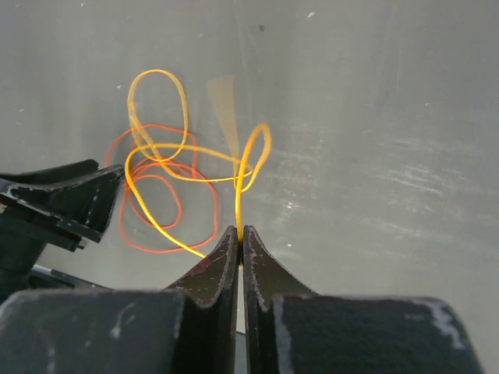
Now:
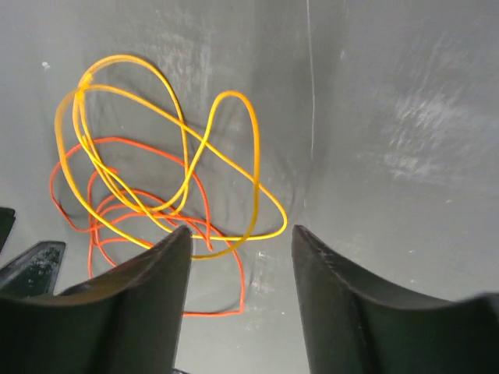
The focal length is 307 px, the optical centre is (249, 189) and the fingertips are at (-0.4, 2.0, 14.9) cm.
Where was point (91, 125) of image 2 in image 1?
[138, 117]
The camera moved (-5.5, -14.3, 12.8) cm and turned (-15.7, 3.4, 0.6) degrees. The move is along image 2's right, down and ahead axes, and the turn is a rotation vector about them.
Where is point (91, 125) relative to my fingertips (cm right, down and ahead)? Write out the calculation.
Same point in image 1: (138, 117)
Lens distortion: small
With the camera's turn undone = (138, 117) rotated by (15.7, -3.4, -0.6) degrees = (101, 18)
Disparity in y = 18 − 125 = -107 px
Pixels from centre = 18 − 189 = -171 px
Depth = (focal length × move down − pixels from centre × move ahead) ÷ disparity = (307 × (-14.3) − (-171) × 12.8) ÷ (-107) = (-4390.1 − (-2188.8)) ÷ (-107) = -2201.3 ÷ (-107) = 20.6 cm
Right of the camera = (x − centre x) × depth ÷ focal length = (91 − 249) × 20.6 ÷ 307 = -10.6 cm
Down from the camera = (y − centre y) × depth ÷ focal length = (125 − 189) × 20.6 ÷ 307 = -4.3 cm
From the fingertips = (right, down, depth) − fingertips = (-10.6, -4.3, 20.6) − (-0.4, 2.0, 14.9) = (-10.2, -6.3, 5.7) cm
Would closing now pinch that exact spot? no
